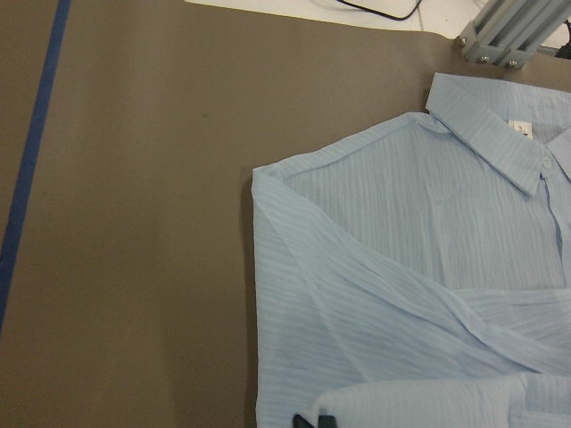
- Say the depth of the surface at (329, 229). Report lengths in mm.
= 317
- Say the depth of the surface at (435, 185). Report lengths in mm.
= 351
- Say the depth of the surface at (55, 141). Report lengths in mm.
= 300
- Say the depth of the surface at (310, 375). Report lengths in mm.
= 274
